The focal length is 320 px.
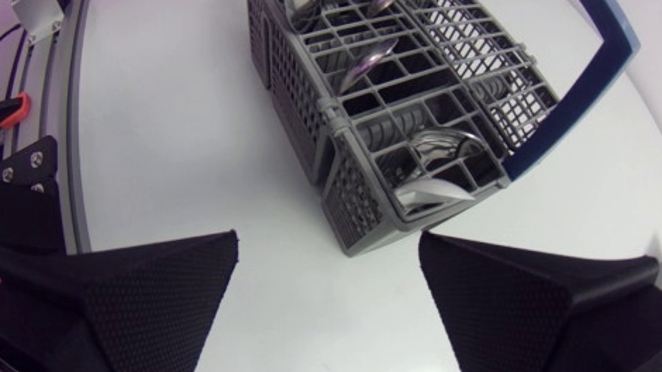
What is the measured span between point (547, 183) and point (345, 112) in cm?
26.6

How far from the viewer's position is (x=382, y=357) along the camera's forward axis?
0.212 meters

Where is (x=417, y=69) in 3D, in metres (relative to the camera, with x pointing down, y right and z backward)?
(-0.062, 0.047, -0.159)

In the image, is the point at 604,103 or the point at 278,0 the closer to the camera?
the point at 278,0

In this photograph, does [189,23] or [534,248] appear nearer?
[534,248]

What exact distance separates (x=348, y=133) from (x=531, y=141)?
8.2cm

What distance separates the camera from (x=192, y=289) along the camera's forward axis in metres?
0.076

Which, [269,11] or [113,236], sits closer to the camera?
[269,11]

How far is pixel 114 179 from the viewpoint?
0.228 meters

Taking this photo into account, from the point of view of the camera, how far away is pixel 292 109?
0.213m

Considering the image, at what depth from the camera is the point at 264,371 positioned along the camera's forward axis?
198 millimetres

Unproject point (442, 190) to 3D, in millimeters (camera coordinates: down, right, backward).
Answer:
(2, 44, -120)

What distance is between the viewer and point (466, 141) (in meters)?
0.140

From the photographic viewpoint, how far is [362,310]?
22.3cm

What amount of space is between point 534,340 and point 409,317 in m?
0.192

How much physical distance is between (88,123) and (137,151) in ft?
0.243

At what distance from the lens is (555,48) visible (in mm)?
380
